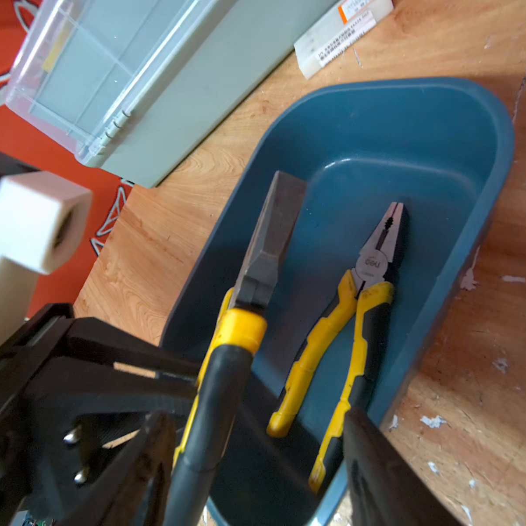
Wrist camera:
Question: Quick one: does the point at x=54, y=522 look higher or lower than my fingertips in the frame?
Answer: Lower.

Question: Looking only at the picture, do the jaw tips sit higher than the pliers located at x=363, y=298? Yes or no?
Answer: No.

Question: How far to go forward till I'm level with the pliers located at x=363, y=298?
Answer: 9.9 cm.

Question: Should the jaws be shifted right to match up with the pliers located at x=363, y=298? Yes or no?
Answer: Yes.

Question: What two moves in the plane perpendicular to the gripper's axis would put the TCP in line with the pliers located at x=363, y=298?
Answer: Right: 6.8 cm, down: 2.1 cm.

